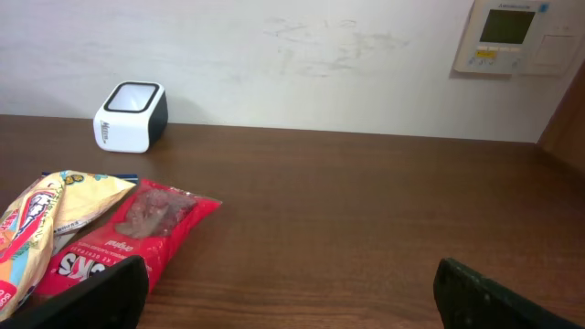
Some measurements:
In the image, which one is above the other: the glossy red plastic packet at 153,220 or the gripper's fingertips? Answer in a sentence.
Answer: The glossy red plastic packet at 153,220 appears above the gripper's fingertips in the image.
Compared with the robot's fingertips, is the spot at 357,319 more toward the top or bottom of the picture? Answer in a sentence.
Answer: The spot at 357,319 is nearer the bottom of the picture than the robot's fingertips.
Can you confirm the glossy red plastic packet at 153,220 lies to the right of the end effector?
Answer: no
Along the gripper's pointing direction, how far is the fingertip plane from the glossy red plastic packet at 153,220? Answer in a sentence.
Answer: Counting only the direction the gripper points, the glossy red plastic packet at 153,220 is ahead of the jaw tips by 187 millimeters.
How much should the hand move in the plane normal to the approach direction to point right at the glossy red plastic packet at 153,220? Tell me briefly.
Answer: You'd move 146 millimeters left and 114 millimeters down.
